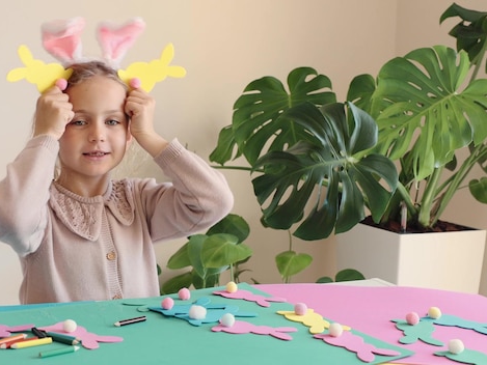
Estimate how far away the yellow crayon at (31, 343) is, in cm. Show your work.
Edge pixels: (10, 347), (52, 340)
True size ≈ 5.0 cm
Size in pixels = sqrt((52 - 10)^2 + (347 - 340)^2) = 43 px
Focal length ≈ 760 px
Depth = focal length * true size / size in pixels = 760 * 5.0 / 43 = 88.4 cm
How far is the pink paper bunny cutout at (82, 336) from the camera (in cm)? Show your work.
Edge pixels: (39, 328), (123, 340)
True size ≈ 10.4 cm
Size in pixels = sqrt((123 - 39)^2 + (340 - 328)^2) = 85 px
Depth = focal length * true size / size in pixels = 760 * 10.4 / 85 = 93.0 cm
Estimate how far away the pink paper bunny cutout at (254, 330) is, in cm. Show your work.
Edge pixels: (212, 326), (291, 336)
True size ≈ 10.5 cm
Size in pixels = sqrt((291 - 212)^2 + (336 - 326)^2) = 80 px
Depth = focal length * true size / size in pixels = 760 * 10.5 / 80 = 99.8 cm
